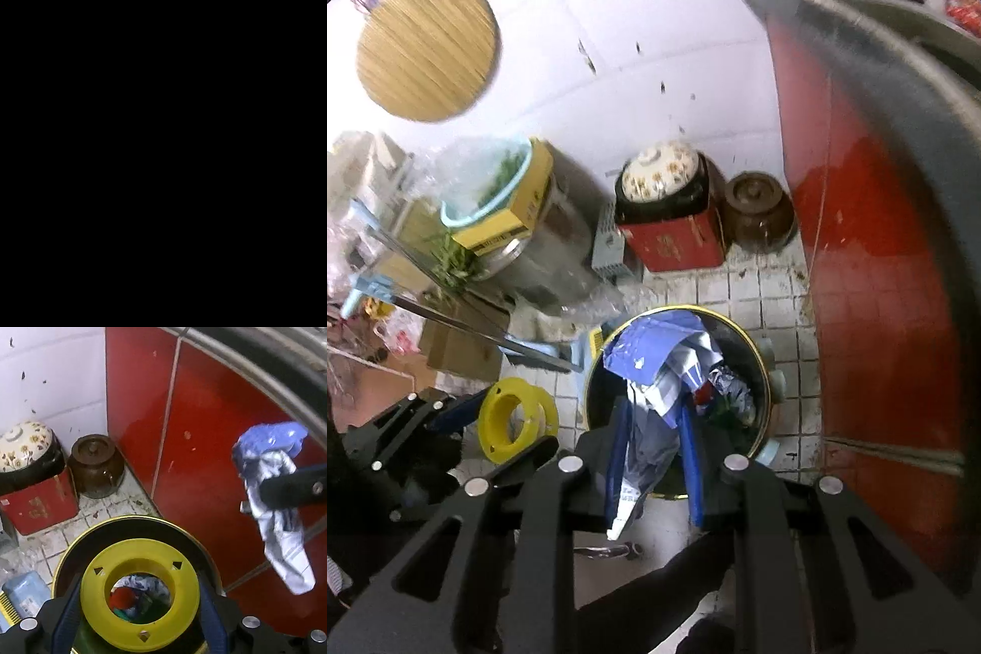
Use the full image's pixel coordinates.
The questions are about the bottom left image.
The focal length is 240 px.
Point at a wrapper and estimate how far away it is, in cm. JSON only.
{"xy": [284, 540], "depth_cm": 11.5}
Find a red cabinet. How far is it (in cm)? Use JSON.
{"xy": [214, 428], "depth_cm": 40.2}
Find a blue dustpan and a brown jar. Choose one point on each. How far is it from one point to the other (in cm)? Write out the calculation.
Blue dustpan: at (19, 600), depth ≈ 72.2 cm
Brown jar: at (95, 467), depth ≈ 82.6 cm
Difference in the image plane ≈ 52.8 cm
Depth difference = 82.6 - 72.2 = 10.4 cm
Straight-line distance = √(difference in the image plane² + depth difference²) = √(52.8² + 10.4²) = 53.8 cm
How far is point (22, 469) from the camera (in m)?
0.65
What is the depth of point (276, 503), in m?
0.10
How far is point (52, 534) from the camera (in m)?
0.89
